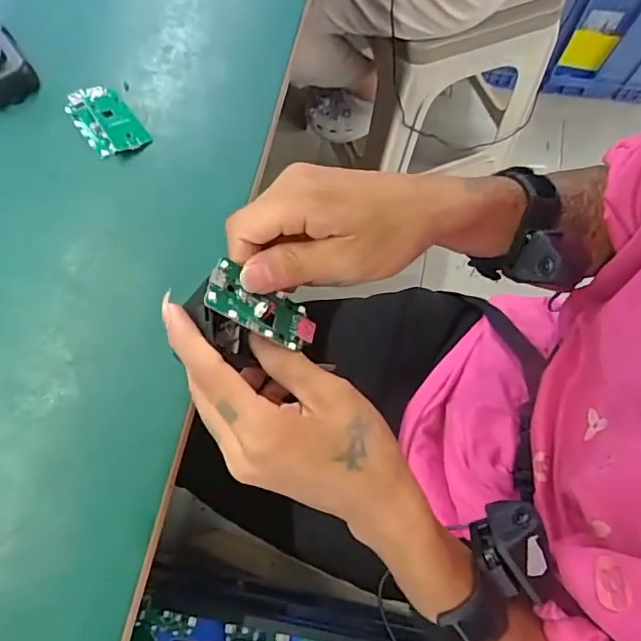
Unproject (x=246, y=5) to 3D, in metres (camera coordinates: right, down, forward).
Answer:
(-0.071, -0.304, 0.513)

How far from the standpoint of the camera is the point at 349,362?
0.54 meters

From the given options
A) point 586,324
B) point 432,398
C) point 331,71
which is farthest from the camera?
point 331,71

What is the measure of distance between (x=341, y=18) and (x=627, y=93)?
3.232ft

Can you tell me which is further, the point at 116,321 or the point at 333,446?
the point at 116,321

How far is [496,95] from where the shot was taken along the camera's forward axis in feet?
4.63

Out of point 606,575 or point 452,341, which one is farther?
point 452,341

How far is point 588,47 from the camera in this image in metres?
1.29

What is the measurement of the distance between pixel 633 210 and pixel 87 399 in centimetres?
40.5

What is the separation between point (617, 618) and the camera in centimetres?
27.2

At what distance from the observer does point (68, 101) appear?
0.44 metres

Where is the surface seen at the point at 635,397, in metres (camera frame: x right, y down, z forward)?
(0.194, 0.048, 0.321)

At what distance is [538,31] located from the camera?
2.937ft

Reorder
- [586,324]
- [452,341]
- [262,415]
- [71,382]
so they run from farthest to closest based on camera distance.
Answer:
[452,341]
[586,324]
[71,382]
[262,415]

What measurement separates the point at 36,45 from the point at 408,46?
1.875 feet

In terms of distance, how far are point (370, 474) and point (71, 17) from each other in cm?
47.3

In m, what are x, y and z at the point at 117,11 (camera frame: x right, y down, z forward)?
(-0.185, -0.281, 0.484)

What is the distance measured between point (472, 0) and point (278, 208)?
2.244ft

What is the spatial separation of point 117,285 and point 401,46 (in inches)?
25.68

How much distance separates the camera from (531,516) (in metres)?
0.30

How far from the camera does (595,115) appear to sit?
1.43m

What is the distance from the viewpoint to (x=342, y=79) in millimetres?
986
